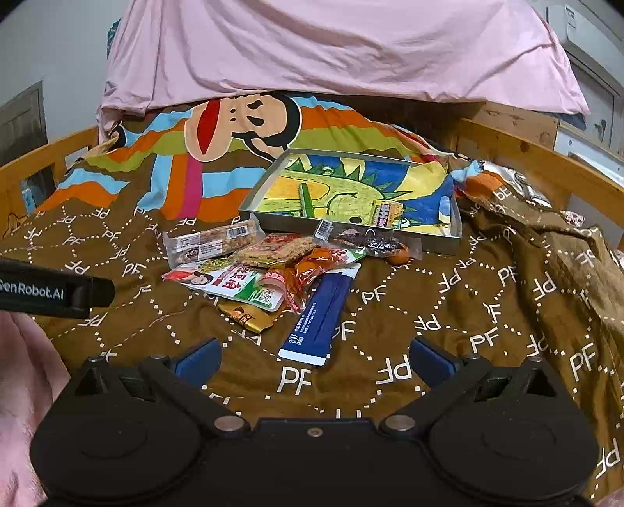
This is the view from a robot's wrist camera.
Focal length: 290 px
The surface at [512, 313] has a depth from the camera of 11.3 inches.
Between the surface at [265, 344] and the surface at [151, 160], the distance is 20.8 inches.
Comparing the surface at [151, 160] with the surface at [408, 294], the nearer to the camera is the surface at [408, 294].
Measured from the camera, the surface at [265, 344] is 11.0 inches away.
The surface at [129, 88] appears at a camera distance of 25.4 inches.
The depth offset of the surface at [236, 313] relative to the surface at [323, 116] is -14.4 inches.
